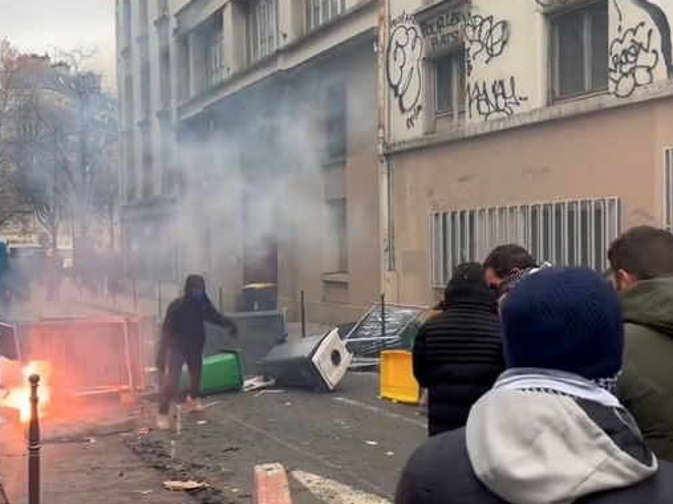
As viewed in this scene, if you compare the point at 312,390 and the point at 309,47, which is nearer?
the point at 312,390

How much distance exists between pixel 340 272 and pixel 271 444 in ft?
35.6

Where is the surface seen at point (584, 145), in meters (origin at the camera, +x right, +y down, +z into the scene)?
(3.11, -1.34, 11.31)

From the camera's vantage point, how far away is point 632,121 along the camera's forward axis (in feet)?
34.6

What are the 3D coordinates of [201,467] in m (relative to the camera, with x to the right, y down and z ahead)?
(-1.06, 1.68, 7.02)

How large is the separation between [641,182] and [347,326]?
17.1 ft

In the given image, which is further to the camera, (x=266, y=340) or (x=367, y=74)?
(x=367, y=74)

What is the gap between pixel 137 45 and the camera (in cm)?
3026

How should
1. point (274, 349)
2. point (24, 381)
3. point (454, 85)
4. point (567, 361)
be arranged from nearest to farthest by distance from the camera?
point (567, 361) → point (24, 381) → point (274, 349) → point (454, 85)

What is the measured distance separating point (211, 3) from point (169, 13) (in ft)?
11.0

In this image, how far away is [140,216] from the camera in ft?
104

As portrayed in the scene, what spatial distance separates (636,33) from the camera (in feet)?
34.0

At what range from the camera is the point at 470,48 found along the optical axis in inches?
525

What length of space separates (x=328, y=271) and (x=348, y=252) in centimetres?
132

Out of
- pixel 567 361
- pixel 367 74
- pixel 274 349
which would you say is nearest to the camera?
pixel 567 361

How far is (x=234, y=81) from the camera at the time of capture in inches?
888

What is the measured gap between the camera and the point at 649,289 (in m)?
2.35

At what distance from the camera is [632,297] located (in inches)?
92.6

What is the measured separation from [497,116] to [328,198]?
642cm

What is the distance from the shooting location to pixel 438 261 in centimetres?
1447

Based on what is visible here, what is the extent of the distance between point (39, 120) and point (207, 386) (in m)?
19.1

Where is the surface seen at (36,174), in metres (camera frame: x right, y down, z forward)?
(-10.83, -2.80, 32.43)

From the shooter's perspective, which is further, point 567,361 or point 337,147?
point 337,147
